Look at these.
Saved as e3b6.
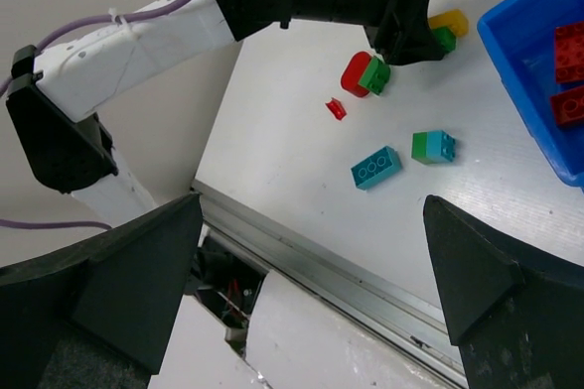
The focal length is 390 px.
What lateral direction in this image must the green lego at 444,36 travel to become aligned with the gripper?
left
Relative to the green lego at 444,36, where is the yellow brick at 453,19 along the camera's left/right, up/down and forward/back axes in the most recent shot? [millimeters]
right: 11 mm, up: 21 mm, back: 0 mm
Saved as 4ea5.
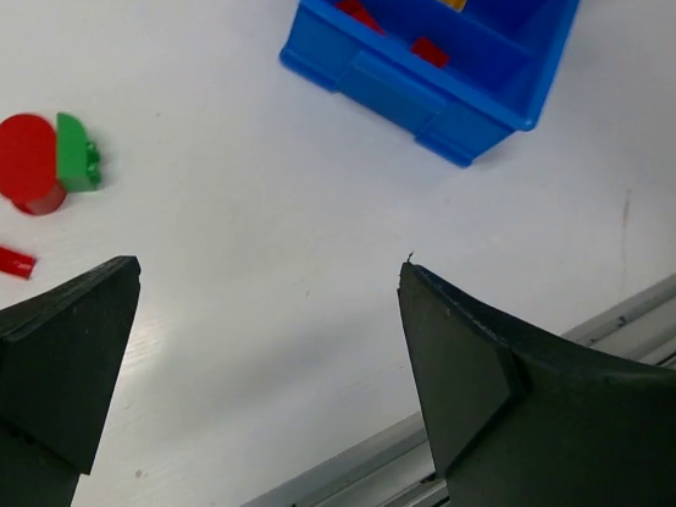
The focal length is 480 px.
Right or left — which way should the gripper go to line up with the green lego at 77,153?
left
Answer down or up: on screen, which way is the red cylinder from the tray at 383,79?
down
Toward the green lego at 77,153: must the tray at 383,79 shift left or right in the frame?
left
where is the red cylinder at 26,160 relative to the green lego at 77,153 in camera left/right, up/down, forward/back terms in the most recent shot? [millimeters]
left: 30 mm, down: 6 mm, back: 8 mm
